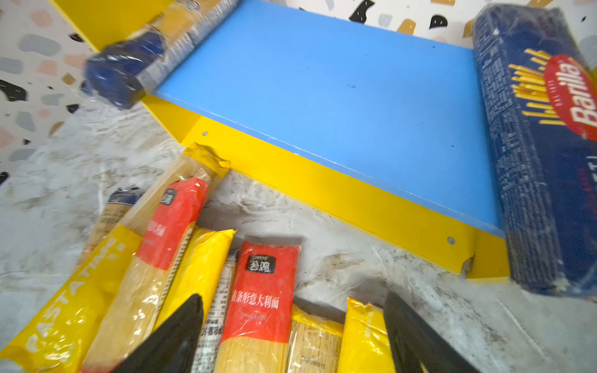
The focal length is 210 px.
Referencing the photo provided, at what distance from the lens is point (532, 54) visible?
180 mm

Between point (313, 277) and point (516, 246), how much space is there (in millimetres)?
208

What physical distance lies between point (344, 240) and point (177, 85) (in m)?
0.288

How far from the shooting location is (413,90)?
222mm

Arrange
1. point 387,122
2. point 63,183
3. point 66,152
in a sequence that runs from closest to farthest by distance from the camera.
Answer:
point 387,122 < point 63,183 < point 66,152

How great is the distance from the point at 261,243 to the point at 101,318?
7.94 inches

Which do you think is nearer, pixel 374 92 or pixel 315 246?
pixel 374 92

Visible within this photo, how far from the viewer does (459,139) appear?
0.644 feet

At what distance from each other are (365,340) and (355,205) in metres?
0.158

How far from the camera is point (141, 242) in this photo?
25.7 cm

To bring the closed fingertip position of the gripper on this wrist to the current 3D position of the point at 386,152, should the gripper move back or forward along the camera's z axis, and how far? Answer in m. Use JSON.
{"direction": "forward", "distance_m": 0.102}

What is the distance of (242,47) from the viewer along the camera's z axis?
268 millimetres

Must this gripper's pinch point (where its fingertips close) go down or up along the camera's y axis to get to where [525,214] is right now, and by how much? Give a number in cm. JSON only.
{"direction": "up", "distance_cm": 3.1}

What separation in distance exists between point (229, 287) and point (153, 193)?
0.172 meters

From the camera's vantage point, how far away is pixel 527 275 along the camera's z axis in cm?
13.2

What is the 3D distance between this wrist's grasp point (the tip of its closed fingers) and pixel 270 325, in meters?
0.170

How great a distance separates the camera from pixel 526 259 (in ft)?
0.439

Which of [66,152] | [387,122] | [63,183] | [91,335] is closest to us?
[387,122]

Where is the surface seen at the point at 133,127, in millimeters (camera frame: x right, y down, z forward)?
(-323, -108, 420)

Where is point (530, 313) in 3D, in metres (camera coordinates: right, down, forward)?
(0.291, 0.148, 0.257)

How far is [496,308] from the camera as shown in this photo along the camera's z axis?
0.261 m

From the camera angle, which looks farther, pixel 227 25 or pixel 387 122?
pixel 227 25

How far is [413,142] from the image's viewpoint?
198mm

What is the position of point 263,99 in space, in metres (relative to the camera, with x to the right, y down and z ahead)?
(-0.034, -0.089, 0.232)

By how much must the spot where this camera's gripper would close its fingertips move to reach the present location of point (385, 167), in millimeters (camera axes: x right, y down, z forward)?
(84, -65, 95)

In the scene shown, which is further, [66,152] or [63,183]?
[66,152]

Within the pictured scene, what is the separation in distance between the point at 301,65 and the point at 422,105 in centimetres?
14.0
